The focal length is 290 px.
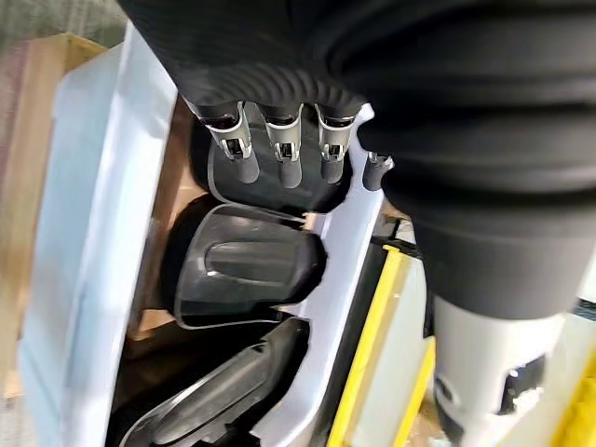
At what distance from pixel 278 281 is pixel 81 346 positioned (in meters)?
0.266

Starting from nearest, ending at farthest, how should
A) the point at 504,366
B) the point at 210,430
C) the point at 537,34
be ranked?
1. the point at 537,34
2. the point at 504,366
3. the point at 210,430

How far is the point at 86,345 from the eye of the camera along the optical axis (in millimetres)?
176

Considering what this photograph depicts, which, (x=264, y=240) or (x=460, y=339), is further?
(x=264, y=240)

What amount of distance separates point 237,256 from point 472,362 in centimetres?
31.0

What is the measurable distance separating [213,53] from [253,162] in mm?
93

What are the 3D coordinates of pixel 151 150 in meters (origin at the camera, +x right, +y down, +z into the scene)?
(-0.089, -0.052, 0.169)

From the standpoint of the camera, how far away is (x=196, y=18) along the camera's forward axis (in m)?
0.064

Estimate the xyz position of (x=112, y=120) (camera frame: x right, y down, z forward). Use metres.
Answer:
(-0.107, -0.066, 0.163)

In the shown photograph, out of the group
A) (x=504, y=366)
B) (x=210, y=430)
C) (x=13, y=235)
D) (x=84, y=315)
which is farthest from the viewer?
(x=13, y=235)

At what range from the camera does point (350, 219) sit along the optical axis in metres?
0.498

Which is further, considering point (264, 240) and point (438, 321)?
point (264, 240)

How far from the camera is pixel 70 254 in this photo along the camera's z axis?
0.237 meters

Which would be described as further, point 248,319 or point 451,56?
point 248,319

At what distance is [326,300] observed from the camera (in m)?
0.502

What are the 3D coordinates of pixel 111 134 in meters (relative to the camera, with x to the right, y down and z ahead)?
(-0.108, -0.059, 0.163)

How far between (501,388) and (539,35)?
2.54 inches

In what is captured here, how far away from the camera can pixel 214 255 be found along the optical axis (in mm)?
326

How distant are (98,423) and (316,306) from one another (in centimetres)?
35.2

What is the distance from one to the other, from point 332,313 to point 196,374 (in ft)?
0.820

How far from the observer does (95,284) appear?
0.171 metres

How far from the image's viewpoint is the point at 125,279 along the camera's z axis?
0.579 feet

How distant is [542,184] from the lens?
0.046 metres
